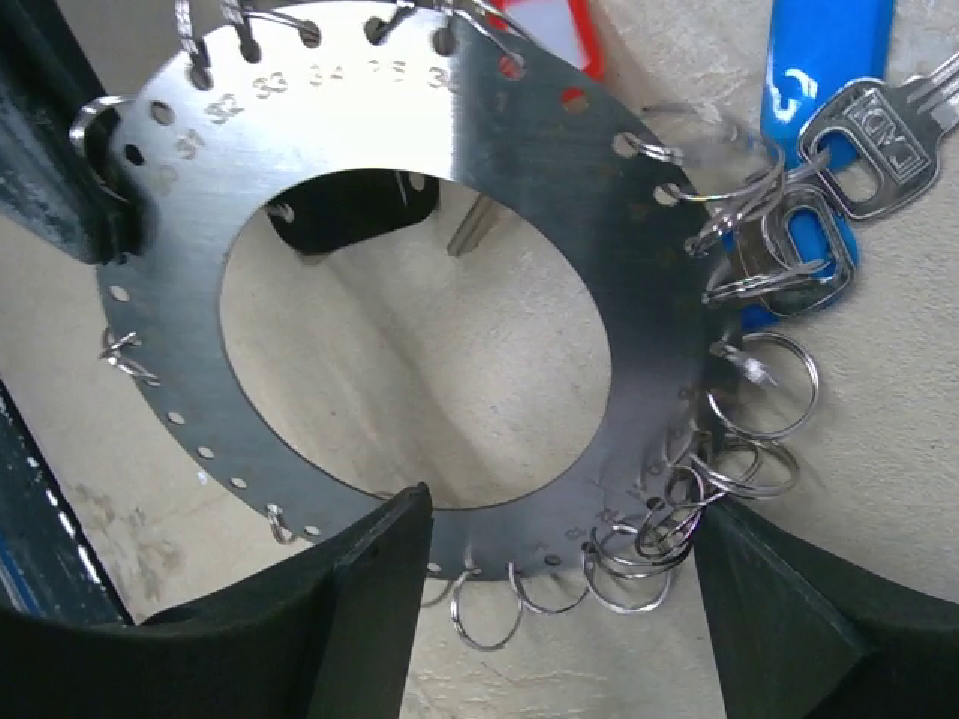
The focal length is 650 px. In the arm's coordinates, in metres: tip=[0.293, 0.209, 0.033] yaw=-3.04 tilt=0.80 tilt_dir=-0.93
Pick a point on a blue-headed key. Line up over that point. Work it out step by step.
Blue-headed key: at (805, 240)
Spot straight below the gripper: (577, 472)
Offset right in the image ~ 0.048 m
Offset up in the image ~ 0.054 m
Image right, in the arm's axes = (cos(yaw), sin(yaw)) = (cos(-3.04), sin(-3.04)) = (-0.995, -0.101)
Image up, in the arm's axes = (-sin(yaw), cos(yaw)) = (0.101, -0.995)
Move = offset right * image right + offset up * image up = 0.048 * (-0.995, -0.101) + 0.054 * (0.101, -0.995) = (-0.042, -0.059) m
Goal = tip + move = (0.293, 0.209) + (-0.042, -0.059) = (0.251, 0.150) m
Length of the move = sqrt((-0.042)**2 + (-0.059)**2) = 0.072 m
Lined up before moving (within 0.02 m)? 0.072 >= 0.02, so no
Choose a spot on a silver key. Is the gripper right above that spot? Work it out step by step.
Silver key: at (895, 122)
Spot straight below the gripper: (577, 472)
Offset right in the image ~ 0.063 m
Offset up in the image ~ 0.076 m
Image right, in the arm's axes = (cos(yaw), sin(yaw)) = (cos(-3.04), sin(-3.04)) = (-0.995, -0.101)
Image up, in the arm's axes = (-sin(yaw), cos(yaw)) = (0.101, -0.995)
Move = offset right * image right + offset up * image up = 0.063 * (-0.995, -0.101) + 0.076 * (0.101, -0.995) = (-0.055, -0.082) m
Goal = tip + move = (0.293, 0.209) + (-0.055, -0.082) = (0.238, 0.127) m
Length of the move = sqrt((-0.055)**2 + (-0.082)**2) = 0.099 m
Lined up (within 0.02 m)? 0.099 >= 0.02, so no
